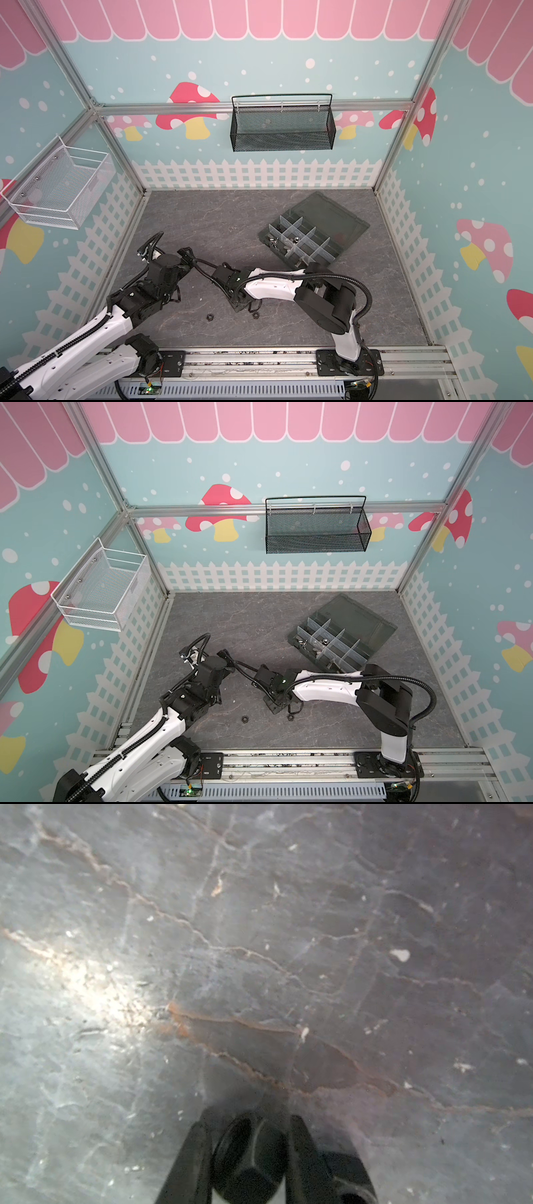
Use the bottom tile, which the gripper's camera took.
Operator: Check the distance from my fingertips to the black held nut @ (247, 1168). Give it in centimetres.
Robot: 1.4 centimetres
